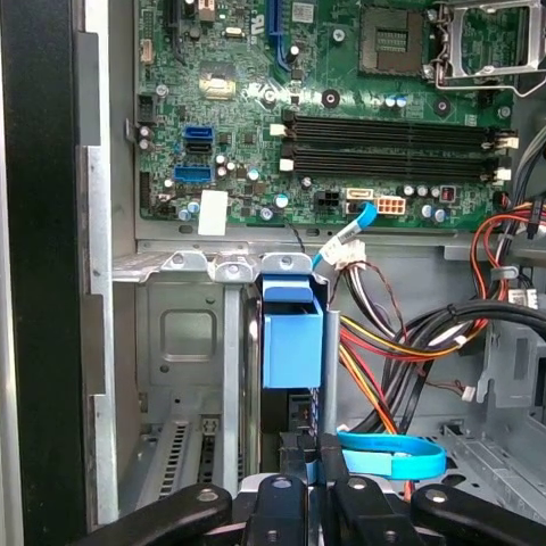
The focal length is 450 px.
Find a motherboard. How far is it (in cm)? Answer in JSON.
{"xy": [304, 108], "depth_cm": 28.8}
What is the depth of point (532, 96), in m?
0.31
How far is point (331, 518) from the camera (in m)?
0.11
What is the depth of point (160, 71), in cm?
27.6
